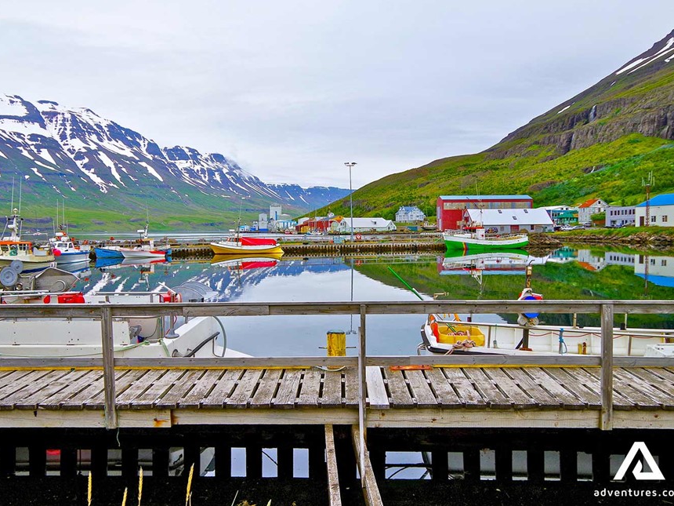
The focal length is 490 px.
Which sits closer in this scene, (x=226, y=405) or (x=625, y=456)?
(x=226, y=405)

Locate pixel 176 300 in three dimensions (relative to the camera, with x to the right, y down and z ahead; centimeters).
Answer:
(-420, 125, 1269)

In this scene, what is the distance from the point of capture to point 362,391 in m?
5.50

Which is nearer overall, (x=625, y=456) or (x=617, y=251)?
(x=625, y=456)

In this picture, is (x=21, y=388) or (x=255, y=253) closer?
(x=21, y=388)

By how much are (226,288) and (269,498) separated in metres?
34.9

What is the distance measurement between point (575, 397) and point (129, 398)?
5.44m

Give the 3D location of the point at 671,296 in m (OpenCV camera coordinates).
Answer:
(21.28, 2.75, 31.69)

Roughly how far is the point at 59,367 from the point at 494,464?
6.10m

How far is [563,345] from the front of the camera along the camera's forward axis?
11468 mm

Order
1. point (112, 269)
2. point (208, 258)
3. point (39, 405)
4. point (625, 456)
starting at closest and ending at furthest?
point (39, 405) < point (625, 456) < point (112, 269) < point (208, 258)

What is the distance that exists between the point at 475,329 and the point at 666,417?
7.87m

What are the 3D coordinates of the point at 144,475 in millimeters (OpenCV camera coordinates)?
(-2707, 3130, 6799)

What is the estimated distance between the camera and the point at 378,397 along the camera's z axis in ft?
19.3

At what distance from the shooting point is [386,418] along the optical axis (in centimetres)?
577

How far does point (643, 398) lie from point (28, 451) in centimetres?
826

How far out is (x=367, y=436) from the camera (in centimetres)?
643

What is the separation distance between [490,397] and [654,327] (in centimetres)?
1685

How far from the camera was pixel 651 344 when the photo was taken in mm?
10663

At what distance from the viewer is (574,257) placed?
63785 millimetres

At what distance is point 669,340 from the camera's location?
1201 centimetres

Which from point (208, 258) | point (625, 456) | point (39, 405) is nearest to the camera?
point (39, 405)

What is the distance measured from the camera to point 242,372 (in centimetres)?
705
